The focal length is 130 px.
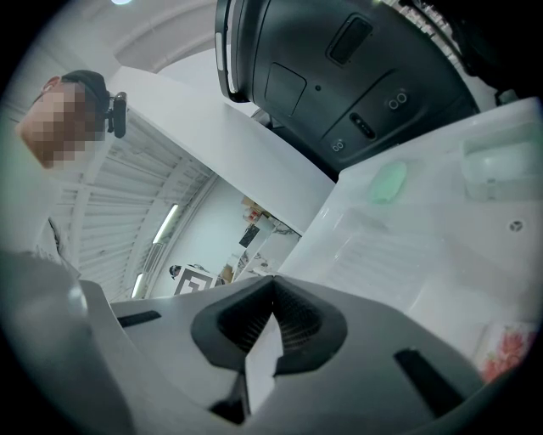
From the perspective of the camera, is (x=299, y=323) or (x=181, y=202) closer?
(x=299, y=323)

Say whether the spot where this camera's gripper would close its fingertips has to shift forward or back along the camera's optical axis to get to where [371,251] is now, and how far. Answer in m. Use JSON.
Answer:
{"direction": "forward", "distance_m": 0.046}

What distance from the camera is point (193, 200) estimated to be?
363.2 cm

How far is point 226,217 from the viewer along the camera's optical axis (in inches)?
151.20

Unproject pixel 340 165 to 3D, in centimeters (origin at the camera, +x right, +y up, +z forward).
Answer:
(26.5, 19.2, 43.9)

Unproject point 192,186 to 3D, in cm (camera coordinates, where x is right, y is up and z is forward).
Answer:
(-225.1, 81.6, 325.8)

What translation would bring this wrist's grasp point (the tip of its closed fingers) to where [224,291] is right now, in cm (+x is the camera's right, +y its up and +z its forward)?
(-2.4, 0.3, -3.2)

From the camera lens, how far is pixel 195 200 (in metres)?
3.628

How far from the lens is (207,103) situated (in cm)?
39.6

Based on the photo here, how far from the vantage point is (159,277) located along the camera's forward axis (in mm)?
3391

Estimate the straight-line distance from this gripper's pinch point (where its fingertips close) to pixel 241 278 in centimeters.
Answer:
58.2

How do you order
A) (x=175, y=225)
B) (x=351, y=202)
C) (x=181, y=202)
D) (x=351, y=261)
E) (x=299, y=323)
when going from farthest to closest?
(x=175, y=225) → (x=181, y=202) → (x=351, y=202) → (x=351, y=261) → (x=299, y=323)

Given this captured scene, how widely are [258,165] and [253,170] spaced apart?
26mm

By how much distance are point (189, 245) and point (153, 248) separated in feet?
3.592

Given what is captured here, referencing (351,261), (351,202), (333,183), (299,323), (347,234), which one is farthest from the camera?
(333,183)

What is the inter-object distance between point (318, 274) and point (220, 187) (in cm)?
412.9

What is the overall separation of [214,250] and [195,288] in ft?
13.443

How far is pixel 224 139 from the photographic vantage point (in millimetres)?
412

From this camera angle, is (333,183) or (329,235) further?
(333,183)

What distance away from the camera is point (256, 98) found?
0.391 metres

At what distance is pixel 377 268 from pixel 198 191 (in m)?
4.377

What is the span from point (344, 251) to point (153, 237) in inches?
162.84

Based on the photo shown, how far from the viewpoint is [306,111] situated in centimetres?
33.0

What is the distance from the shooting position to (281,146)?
443 mm

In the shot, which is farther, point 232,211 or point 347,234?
point 232,211

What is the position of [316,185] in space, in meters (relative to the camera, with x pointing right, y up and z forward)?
(0.172, 0.112, 0.465)

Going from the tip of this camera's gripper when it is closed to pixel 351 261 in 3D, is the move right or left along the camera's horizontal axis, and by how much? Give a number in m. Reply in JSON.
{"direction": "right", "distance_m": 0.131}
